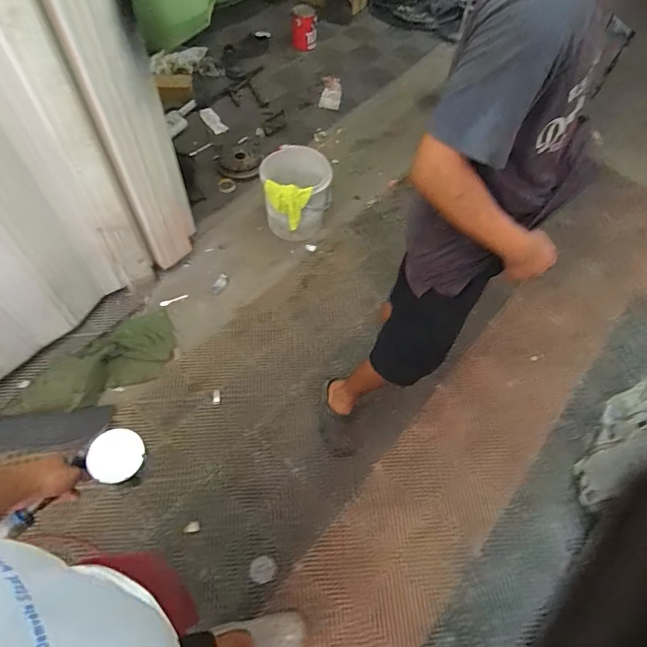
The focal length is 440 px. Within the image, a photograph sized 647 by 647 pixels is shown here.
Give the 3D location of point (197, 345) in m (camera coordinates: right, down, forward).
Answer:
(-0.489, 0.087, 1.685)

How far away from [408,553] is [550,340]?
1021 millimetres

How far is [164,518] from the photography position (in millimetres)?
1364

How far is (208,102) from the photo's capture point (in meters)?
2.444

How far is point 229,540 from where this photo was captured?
1.348 metres

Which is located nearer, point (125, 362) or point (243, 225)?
point (125, 362)

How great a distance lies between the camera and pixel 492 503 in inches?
57.36

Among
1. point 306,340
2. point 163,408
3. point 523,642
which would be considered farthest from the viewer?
point 306,340

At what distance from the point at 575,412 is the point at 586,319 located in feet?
1.556

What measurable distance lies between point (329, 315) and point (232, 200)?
80.0 centimetres

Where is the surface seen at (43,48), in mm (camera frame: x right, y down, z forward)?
(-689, -676, 1070)

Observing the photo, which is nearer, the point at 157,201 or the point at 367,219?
the point at 157,201

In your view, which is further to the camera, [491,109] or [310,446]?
[310,446]

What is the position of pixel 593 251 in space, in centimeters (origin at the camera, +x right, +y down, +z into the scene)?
(139.2, -37.2, 224.3)

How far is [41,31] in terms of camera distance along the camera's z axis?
103.5 centimetres

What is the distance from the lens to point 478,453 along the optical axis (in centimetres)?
155.5

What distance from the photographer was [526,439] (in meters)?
1.591

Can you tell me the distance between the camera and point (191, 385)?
1609mm

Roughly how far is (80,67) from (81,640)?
4.290ft

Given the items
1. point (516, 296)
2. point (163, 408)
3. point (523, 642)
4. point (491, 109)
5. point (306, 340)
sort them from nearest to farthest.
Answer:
point (491, 109) → point (523, 642) → point (163, 408) → point (306, 340) → point (516, 296)

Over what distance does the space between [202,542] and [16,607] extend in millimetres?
1198

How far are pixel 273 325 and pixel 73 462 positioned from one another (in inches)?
44.62

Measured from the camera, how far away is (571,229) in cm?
227.3
